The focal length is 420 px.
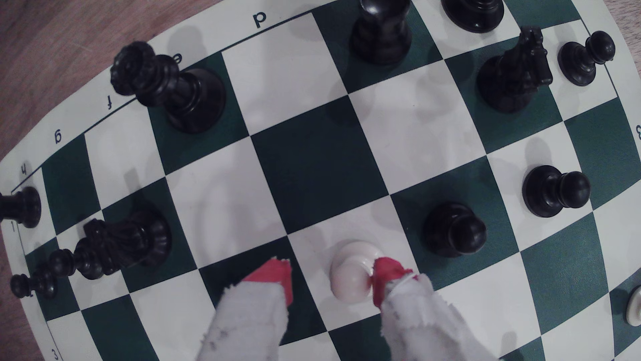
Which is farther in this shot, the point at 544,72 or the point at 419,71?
the point at 419,71

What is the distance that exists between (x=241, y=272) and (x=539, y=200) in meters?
0.11

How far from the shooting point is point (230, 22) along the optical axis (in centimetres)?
14.4

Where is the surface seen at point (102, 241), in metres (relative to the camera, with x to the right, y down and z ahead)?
(-0.074, 0.017, 0.110)

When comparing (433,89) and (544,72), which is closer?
(544,72)

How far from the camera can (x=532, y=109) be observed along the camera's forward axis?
13.4 centimetres

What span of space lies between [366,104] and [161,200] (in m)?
0.08

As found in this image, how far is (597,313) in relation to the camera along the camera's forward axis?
129 millimetres

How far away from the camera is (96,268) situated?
5.54 inches

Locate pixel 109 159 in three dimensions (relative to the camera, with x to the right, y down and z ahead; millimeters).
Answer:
(-95, -12, 147)

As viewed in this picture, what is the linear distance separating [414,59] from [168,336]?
0.467 ft

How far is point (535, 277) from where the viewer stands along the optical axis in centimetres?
13.3

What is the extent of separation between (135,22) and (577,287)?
8.56 inches

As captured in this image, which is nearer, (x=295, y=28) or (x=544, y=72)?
(x=544, y=72)

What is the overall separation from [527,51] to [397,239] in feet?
0.25

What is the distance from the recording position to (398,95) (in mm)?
138

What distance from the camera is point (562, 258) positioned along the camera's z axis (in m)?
0.13

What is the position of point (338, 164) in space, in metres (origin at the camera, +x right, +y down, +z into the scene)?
(0.001, -0.008, 0.139)

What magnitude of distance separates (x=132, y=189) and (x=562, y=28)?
0.19 m

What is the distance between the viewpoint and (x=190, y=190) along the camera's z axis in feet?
0.47

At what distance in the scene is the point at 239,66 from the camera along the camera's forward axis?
14.3 cm
